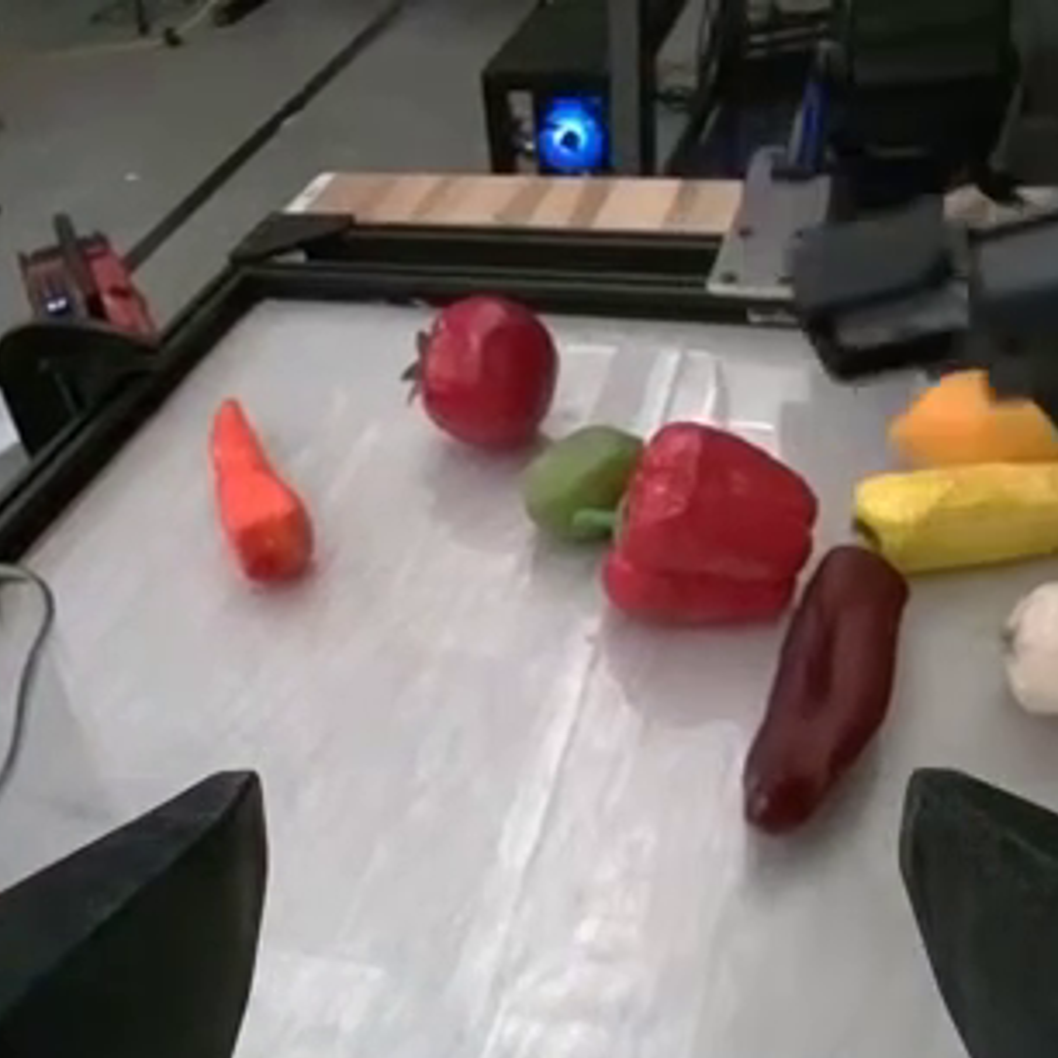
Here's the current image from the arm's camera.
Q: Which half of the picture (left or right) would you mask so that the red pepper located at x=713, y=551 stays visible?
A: left
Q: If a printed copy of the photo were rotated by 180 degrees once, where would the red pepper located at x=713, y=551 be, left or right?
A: left
